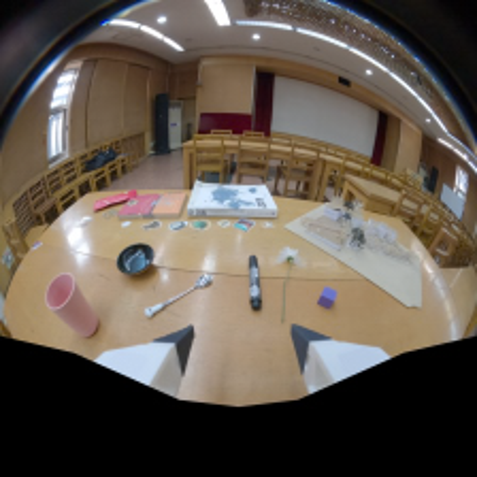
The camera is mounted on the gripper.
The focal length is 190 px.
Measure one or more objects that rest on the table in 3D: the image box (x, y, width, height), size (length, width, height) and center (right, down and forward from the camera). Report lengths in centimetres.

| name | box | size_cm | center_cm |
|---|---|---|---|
| purple cube | [317, 287, 19, 22] | [3.4, 2.9, 2.8] | [17.4, 11.9, 32.4] |
| black marker | [249, 256, 13, 55] | [12.3, 2.1, 2.1] | [3.2, 8.7, 35.8] |

